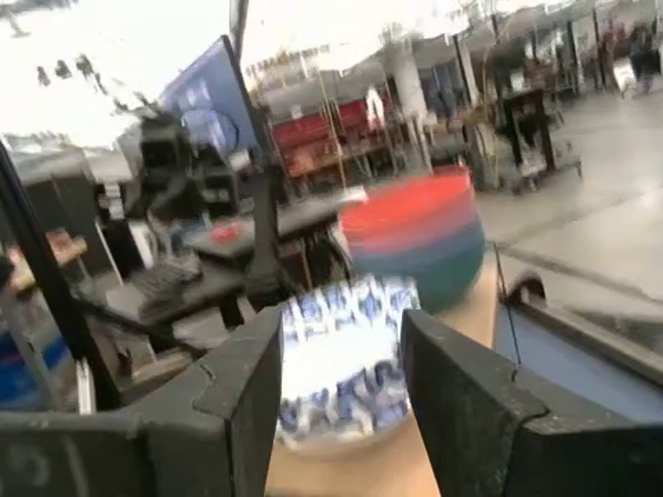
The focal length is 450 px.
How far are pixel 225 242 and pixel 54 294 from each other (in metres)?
0.686

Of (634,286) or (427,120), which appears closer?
(634,286)

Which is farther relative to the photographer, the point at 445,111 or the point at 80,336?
the point at 445,111

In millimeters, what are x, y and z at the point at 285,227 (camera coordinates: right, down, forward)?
(-153, -69, 1467)

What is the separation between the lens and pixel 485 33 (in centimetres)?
541.8

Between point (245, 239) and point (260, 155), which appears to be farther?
point (245, 239)

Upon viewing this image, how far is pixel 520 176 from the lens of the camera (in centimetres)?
528.4

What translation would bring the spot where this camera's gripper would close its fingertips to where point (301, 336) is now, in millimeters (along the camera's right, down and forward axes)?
(-30, 57, 282)

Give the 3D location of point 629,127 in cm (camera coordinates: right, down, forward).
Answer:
(358.4, -146.1, 565.6)

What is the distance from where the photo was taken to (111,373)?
0.814m

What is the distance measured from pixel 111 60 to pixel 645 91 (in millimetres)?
6360

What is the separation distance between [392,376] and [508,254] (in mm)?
3388

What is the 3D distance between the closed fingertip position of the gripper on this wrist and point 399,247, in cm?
35.2

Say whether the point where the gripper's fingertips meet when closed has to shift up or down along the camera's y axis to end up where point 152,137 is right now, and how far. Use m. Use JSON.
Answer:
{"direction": "up", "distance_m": 0.164}

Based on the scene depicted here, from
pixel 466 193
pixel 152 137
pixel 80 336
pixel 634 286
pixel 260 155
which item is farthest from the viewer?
pixel 634 286

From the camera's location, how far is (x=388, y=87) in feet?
17.307

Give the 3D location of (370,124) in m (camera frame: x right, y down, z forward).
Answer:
(0.447, -1.437, 5.300)

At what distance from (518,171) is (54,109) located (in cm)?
491.4

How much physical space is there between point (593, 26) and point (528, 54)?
943mm

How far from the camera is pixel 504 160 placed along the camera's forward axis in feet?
18.331

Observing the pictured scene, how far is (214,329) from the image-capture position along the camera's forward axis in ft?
3.943

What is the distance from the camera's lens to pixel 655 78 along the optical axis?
19.430 ft

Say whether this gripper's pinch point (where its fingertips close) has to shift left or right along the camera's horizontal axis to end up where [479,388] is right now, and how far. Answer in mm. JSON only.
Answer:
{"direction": "right", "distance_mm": 18}

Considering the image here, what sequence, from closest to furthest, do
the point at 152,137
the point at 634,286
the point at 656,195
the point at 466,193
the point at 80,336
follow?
the point at 466,193
the point at 152,137
the point at 80,336
the point at 634,286
the point at 656,195

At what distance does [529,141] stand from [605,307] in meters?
3.532

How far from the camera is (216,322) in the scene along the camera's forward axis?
121.4cm

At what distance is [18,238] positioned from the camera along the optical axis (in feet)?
2.397
